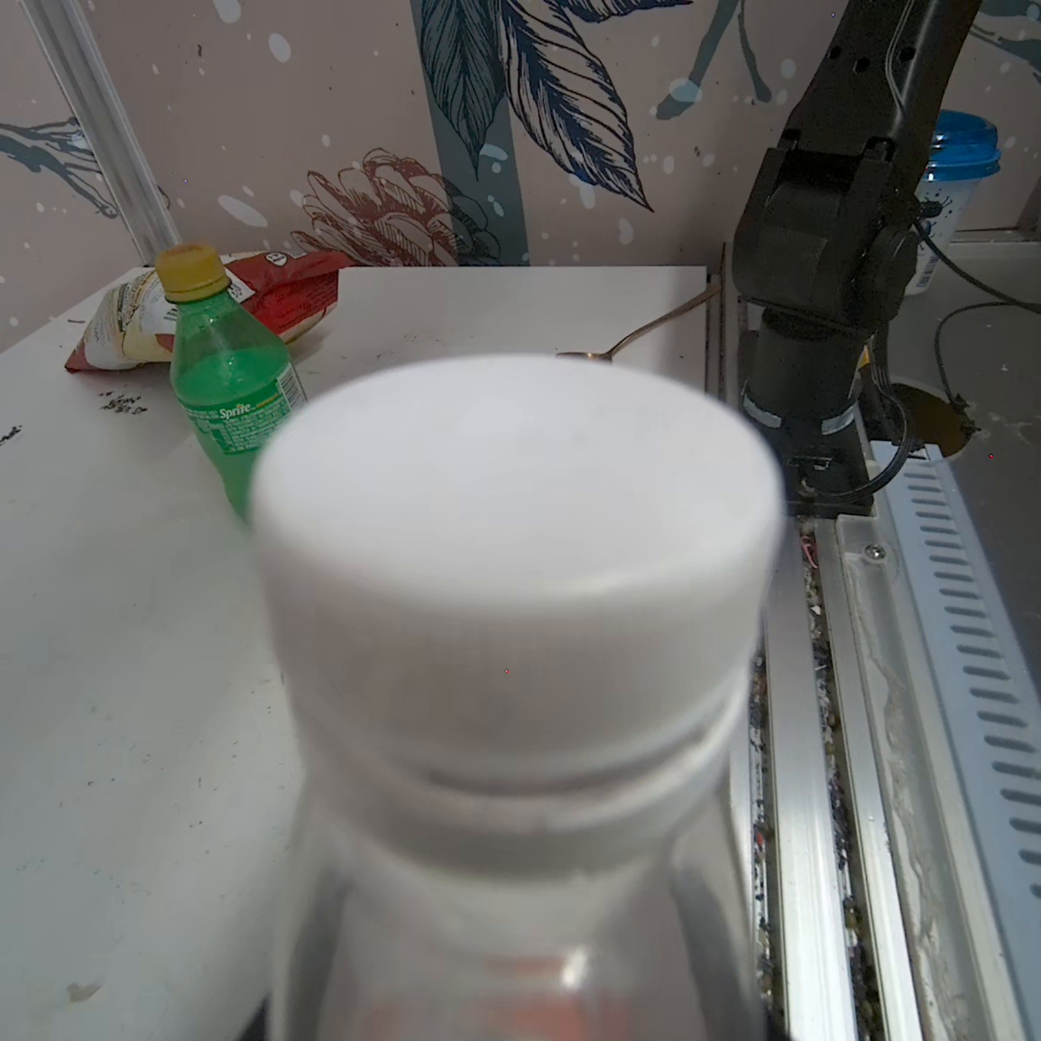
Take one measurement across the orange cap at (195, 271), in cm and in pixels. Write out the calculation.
True size ≈ 3.1 cm
Edge pixels: (162, 285), (222, 260)
Size in the image = √((222 - 162)² + (285 - 260)²) = 65 px
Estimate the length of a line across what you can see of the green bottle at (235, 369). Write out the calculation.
True size ≈ 6.2 cm
Edge pixels: (178, 398), (285, 344)
Size in the image = √((285 - 178)² + (398 - 344)²) = 120 px
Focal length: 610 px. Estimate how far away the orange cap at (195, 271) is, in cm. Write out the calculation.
Distance from the camera = focal length × true size / size in the image = 610 × 3.1 / 65 = 29.1 cm
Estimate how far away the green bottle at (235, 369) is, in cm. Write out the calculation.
Distance from the camera = focal length × true size / size in the image = 610 × 6.2 / 120 = 31.5 cm
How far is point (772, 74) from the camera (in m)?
0.55
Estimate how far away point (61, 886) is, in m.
0.25
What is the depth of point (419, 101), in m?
0.63
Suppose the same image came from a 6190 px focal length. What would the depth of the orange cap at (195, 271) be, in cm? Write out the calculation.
Distance from the camera = focal length × true size / size in the image = 6190 × 3.1 / 65 = 295.2 cm
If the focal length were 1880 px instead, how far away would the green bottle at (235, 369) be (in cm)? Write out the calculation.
Distance from the camera = focal length × true size / size in the image = 1880 × 6.2 / 120 = 97.1 cm
